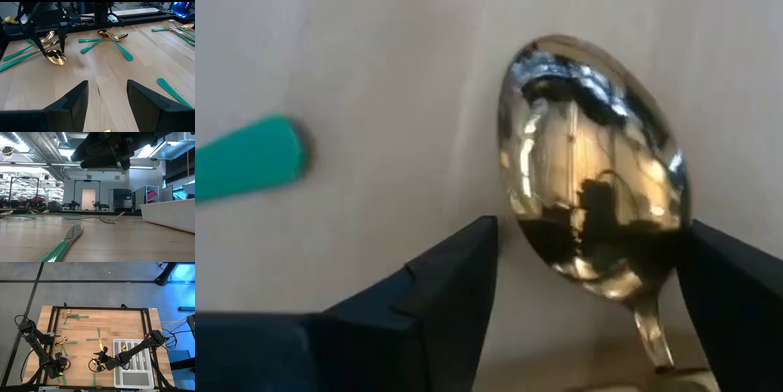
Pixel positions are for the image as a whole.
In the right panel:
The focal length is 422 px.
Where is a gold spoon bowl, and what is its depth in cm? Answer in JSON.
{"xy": [590, 200], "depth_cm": 9.4}
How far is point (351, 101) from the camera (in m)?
0.112
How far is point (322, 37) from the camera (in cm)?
11.1
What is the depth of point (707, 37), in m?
0.111
